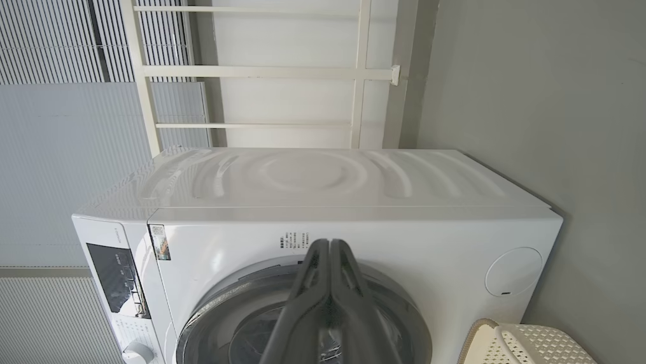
quick q: the spot at x=606, y=9 farther from cam than the spot at x=326, y=138? Nope.
quick q: the spot at x=522, y=121 farther from cam than the spot at x=16, y=171? Nope.
quick q: the spot at x=501, y=238 farther from cam than the spot at x=342, y=132? Nope.
Tell me the distance between the camera and the spot at x=569, y=174. 52.3 cm.
